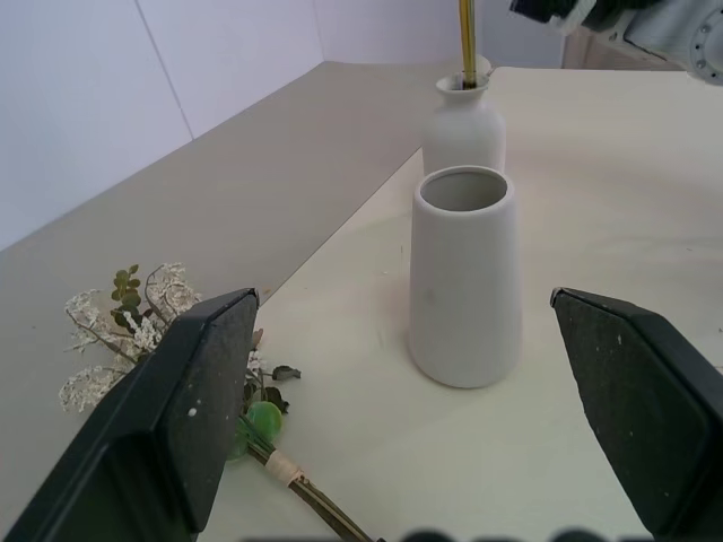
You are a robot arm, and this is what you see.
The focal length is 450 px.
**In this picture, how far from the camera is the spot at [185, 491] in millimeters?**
66

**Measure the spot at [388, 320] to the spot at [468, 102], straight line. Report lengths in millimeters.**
192

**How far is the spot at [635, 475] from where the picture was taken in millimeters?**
74

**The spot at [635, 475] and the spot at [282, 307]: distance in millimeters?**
345

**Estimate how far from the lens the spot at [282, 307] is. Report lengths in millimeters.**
398

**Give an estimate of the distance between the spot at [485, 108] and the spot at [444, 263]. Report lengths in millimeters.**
191

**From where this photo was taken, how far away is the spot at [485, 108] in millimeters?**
372

